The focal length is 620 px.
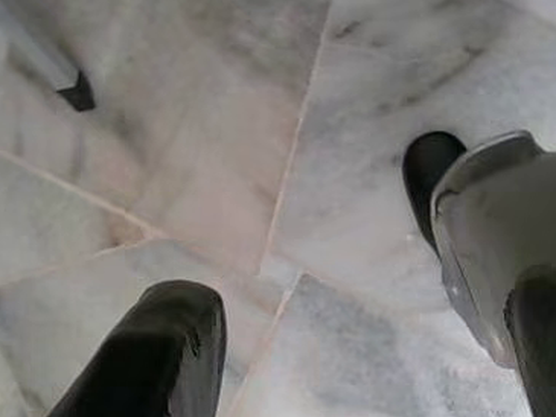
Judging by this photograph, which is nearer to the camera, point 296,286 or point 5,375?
point 296,286

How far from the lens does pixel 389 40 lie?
589 millimetres

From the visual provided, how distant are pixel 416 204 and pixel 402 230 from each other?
3.2 centimetres

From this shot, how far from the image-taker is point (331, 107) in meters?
0.607

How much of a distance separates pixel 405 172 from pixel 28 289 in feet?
1.419

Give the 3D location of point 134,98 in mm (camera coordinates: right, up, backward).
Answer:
(-142, 109, -645)

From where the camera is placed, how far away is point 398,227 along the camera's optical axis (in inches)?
23.88

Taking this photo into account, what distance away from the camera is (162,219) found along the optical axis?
2.152 feet

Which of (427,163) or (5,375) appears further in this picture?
(5,375)

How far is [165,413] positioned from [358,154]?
554mm

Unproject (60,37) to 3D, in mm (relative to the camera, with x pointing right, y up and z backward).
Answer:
(-216, 169, -652)

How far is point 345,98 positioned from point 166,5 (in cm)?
19.5

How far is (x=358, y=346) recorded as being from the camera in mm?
629

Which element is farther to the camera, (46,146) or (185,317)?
(46,146)

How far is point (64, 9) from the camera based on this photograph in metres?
0.647

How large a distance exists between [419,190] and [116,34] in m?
0.335

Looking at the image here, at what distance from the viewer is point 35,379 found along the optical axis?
2.355 feet

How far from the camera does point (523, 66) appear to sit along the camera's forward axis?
0.569 metres

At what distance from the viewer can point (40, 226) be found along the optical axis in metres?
0.687

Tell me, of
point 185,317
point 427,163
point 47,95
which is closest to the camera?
point 185,317

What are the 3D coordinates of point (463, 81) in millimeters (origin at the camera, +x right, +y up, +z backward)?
(174, 119, -580)

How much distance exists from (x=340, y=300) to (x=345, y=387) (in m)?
0.095

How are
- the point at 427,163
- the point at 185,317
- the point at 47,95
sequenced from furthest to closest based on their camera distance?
the point at 47,95
the point at 427,163
the point at 185,317
